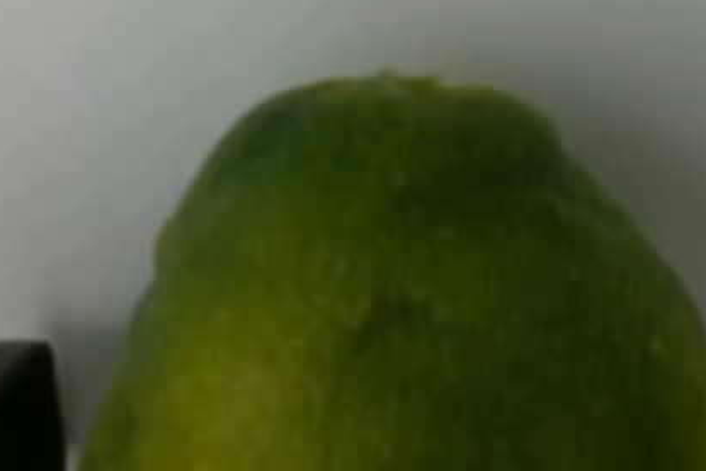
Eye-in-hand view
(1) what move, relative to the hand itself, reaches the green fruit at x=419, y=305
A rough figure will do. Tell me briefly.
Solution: Travel 0 centimeters to the left, 3 centimeters up and 3 centimeters back.
